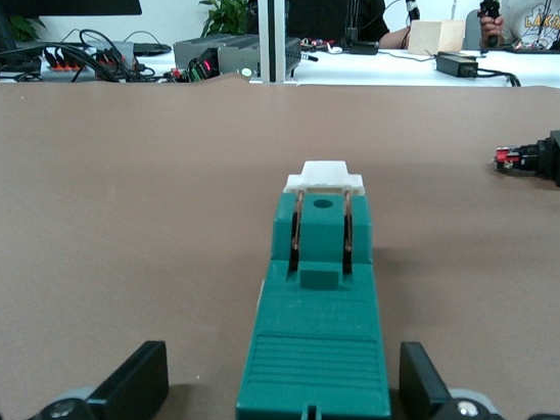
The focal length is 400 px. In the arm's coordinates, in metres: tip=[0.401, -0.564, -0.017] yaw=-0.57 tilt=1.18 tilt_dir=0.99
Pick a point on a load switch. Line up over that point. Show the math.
Load switch: at (321, 312)
Where the gripper would land: (283, 363)
Gap right in the image ≈ 0.014 m
Gap up in the image ≈ -0.007 m, ignoring height (the point only appears above the landing spot because of the viewpoint)
Image right, in the arm's axes = (cos(yaw), sin(yaw)) = (cos(-0.57), sin(-0.57)) = (0.842, -0.540)
Image up, in the arm's axes = (-sin(yaw), cos(yaw)) = (0.540, 0.842)
Move = gap right * image right + gap up * image up = 0.014 * (0.842, -0.540) + (-0.007) * (0.540, 0.842) = (0.008, -0.013) m
New position = tip + move = (0.401, -0.564) + (0.008, -0.013) = (0.409, -0.577) m
Length of the move = sqrt(0.008^2 + (-0.013)^2) = 0.015 m
Lined up already (within 0.02 m)? 0.015 < 0.02, so yes
